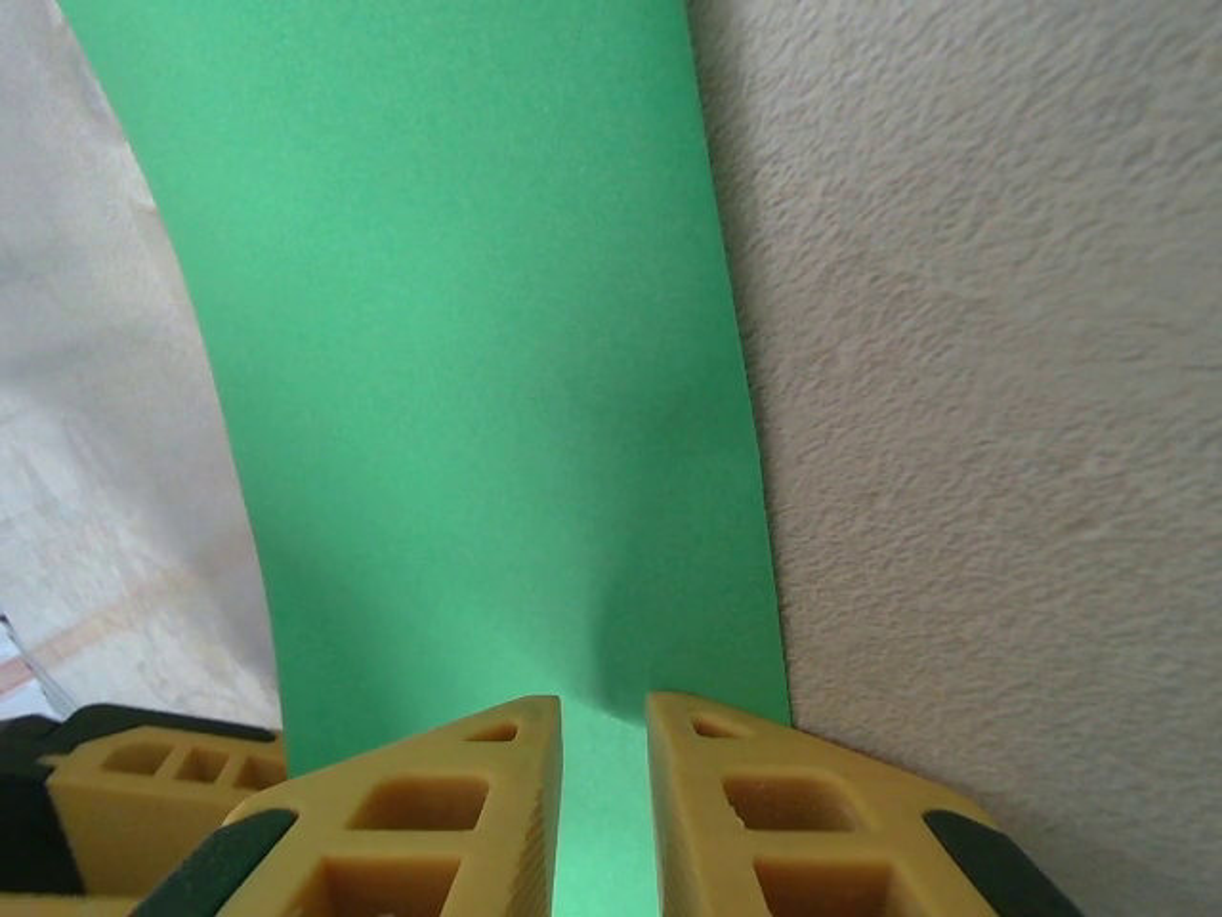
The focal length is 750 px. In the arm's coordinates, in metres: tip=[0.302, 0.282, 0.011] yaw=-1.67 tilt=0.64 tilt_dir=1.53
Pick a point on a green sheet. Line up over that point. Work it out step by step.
Green sheet: pixel (440, 211)
Spot straight below the gripper: (620, 716)
Error right in the picture ≈ -0.022 m
Error up in the picture ≈ 0.059 m
Picture right, in the arm's axes = (cos(yaw), sin(yaw)) = (cos(-1.67), sin(-1.67)) = (-0.099, -0.995)
Picture up, in the arm's axes = (-sin(yaw), cos(yaw)) = (0.995, -0.099)
Move = error right × picture right + error up × picture up = -0.022 × (-0.099, -0.995) + 0.059 × (0.995, -0.099) = (0.061, 0.016) m
New position = tip + move = (0.302, 0.282) + (0.061, 0.016) = (0.363, 0.298) m
Length of the move = √(0.061² + 0.016²) = 0.063 m
Lined up to begin with (within 0.02 m)? 0.063 ≥ 0.02, so no
